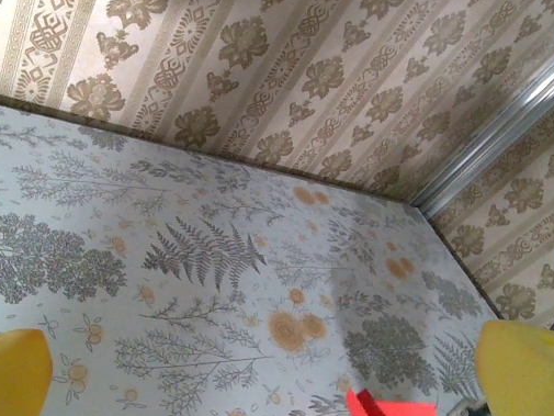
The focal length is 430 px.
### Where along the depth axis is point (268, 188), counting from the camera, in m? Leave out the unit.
0.633

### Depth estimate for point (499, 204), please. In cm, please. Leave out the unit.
84.4

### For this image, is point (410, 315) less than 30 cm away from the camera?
nope

